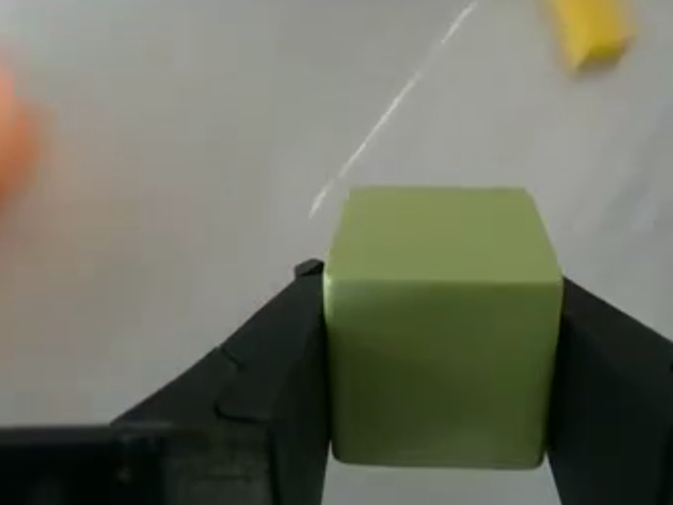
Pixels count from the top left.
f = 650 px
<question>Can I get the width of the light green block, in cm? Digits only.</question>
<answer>3.0</answer>
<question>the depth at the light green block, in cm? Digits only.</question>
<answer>8.3</answer>
